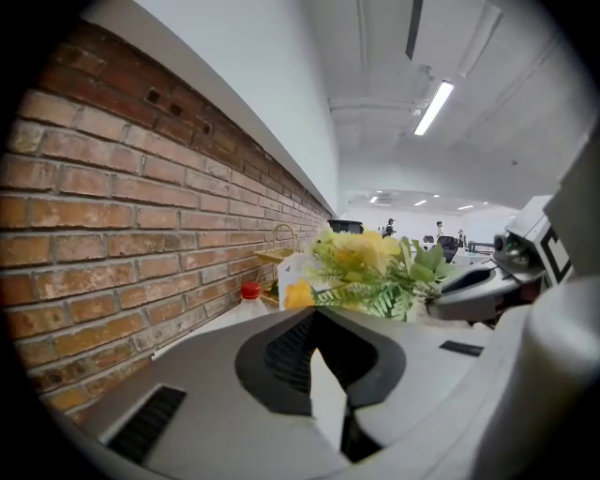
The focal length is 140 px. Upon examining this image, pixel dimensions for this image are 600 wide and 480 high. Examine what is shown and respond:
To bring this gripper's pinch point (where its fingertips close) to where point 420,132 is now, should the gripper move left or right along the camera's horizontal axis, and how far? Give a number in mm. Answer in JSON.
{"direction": "right", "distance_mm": 1869}

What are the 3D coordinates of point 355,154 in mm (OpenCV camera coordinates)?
(1057, -1876, 2887)

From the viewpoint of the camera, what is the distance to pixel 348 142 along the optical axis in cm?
270.1

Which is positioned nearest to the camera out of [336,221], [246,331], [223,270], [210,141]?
[246,331]

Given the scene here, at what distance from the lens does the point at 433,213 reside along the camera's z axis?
3731mm

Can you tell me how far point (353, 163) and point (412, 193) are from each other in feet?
5.056

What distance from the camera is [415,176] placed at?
8.400 ft

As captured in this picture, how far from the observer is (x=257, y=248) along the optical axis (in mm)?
647

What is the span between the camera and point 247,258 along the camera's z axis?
1.902 ft

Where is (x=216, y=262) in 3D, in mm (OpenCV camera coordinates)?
(-314, 88, 421)

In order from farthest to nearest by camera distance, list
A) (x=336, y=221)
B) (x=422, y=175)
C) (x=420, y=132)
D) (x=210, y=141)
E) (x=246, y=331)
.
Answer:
(x=422, y=175), (x=420, y=132), (x=336, y=221), (x=210, y=141), (x=246, y=331)

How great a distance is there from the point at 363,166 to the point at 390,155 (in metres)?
0.696

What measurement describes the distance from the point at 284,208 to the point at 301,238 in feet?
1.398

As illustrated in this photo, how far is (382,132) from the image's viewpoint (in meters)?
2.189

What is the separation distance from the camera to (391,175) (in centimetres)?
273.0

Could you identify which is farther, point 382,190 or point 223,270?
point 382,190

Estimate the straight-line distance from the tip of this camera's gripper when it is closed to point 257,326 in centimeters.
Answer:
5.6

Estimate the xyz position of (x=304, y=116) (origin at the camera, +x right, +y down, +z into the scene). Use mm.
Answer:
(-33, -728, 709)

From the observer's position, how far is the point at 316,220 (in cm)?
177.7

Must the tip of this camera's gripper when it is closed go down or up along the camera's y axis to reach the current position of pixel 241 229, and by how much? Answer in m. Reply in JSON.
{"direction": "up", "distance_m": 0.081}

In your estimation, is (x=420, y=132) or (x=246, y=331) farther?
(x=420, y=132)

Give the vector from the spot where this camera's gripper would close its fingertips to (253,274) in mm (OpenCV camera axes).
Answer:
(-270, 127, 515)

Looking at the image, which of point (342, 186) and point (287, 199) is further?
point (342, 186)

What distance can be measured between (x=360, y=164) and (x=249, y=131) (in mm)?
3078

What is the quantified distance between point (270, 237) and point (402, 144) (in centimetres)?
353.4

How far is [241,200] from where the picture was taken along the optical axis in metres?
0.522

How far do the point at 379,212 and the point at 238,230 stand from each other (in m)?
4.617
